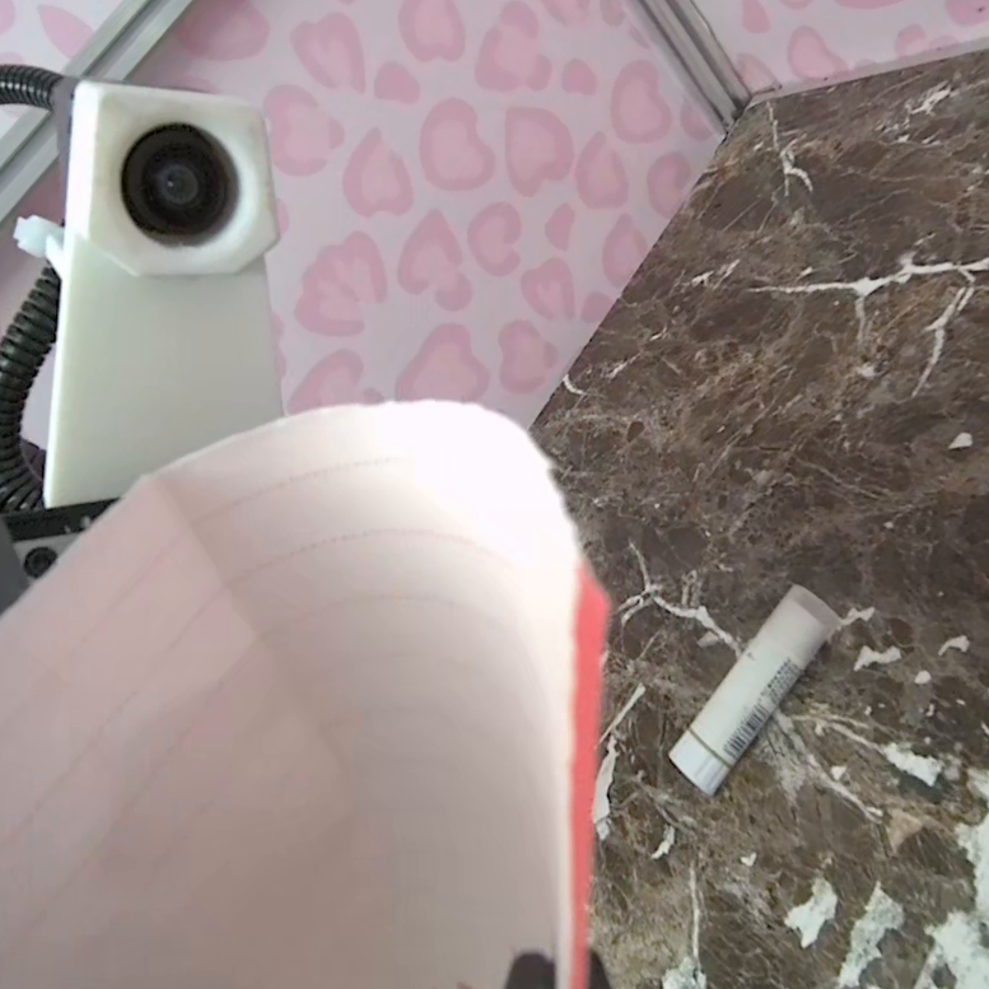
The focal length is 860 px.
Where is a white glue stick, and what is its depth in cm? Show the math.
Pixel: (740, 709)
Edge pixels: (689, 778), (819, 600)
Size in pixels = √((819 − 689)² + (778 − 600)²) = 220 px
Physical size ≈ 9.5 cm
Depth = focal length × physical size ÷ size in pixels = 860 × 9.5 ÷ 220 = 37.1 cm
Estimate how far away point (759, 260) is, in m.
0.622
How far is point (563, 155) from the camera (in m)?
0.785
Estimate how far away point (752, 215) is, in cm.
66.5
